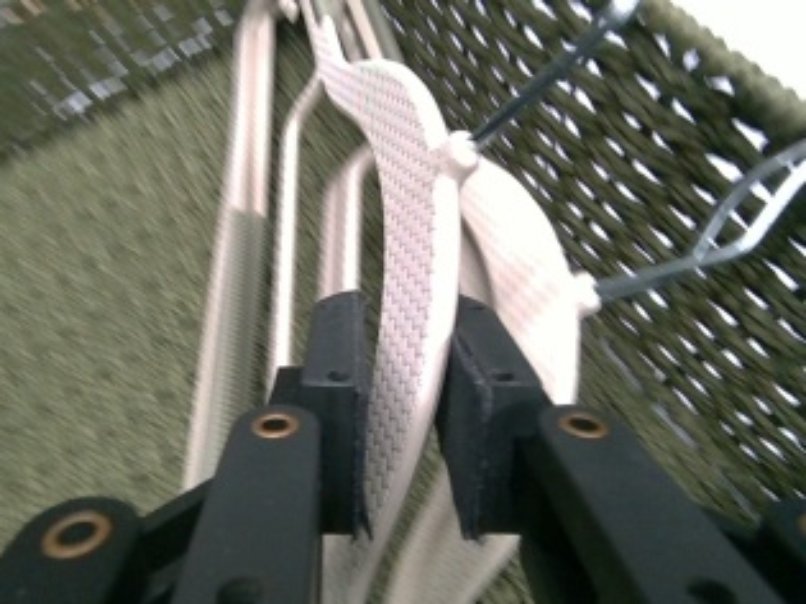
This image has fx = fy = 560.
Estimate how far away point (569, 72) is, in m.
0.154
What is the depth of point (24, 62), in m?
0.251
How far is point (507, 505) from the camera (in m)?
0.077
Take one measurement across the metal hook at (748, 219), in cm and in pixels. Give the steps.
Real size ≈ 1.2 cm
Edge pixels: (730, 194), (761, 238)
Size in pixels = √((761 − 730)² + (238 − 194)²) = 54 px
